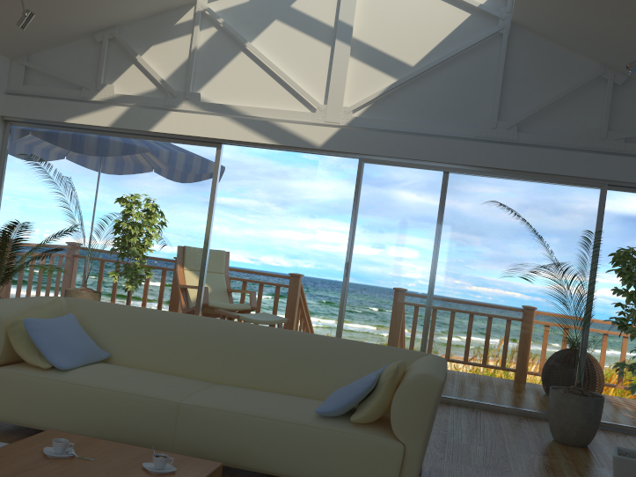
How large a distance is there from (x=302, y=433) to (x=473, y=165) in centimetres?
357

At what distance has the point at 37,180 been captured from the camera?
7.43 m

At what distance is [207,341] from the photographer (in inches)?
174

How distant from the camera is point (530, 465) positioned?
4.77 meters

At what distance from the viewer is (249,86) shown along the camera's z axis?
7032 millimetres

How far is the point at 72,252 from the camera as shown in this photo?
7.33 metres

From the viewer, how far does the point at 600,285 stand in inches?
253

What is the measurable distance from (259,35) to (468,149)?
2.14 m

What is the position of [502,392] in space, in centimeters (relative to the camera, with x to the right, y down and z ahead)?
(153, 127, 648)

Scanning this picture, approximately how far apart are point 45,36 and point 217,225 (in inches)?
256

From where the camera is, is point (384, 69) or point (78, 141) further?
point (78, 141)

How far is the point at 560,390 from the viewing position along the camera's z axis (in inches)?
220

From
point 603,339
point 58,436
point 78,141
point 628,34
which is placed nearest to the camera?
point 58,436

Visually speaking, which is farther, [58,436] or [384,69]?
[384,69]

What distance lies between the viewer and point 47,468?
2.86 m

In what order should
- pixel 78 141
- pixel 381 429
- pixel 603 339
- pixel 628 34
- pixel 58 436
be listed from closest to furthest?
pixel 58 436, pixel 381 429, pixel 628 34, pixel 603 339, pixel 78 141

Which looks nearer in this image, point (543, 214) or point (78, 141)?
point (543, 214)

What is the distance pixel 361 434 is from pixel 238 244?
10010mm

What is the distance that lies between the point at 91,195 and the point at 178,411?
4.05 meters

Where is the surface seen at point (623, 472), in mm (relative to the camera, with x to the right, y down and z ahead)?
(1666, 1275, 4275)

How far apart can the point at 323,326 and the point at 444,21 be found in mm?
7581

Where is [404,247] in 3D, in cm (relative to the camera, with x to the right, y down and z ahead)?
(74, 8, 668)

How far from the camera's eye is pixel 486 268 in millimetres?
6545
